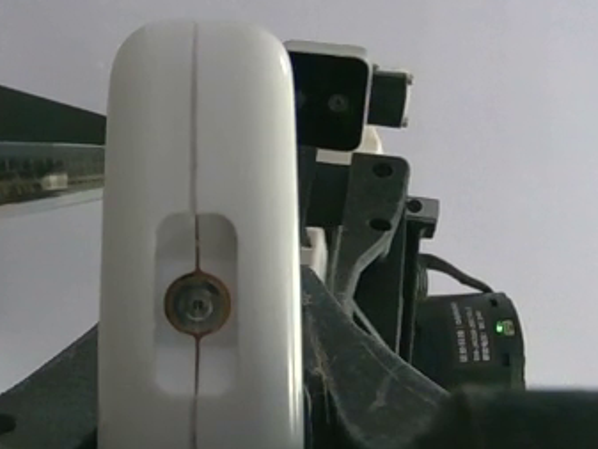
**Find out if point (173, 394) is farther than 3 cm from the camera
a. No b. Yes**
b

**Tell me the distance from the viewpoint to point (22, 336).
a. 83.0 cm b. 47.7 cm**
a

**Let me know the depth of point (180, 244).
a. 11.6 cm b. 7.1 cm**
b

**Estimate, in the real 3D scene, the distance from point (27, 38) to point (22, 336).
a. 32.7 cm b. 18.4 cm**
a

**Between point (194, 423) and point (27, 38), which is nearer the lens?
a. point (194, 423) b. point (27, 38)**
a

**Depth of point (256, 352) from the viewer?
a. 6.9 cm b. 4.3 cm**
a

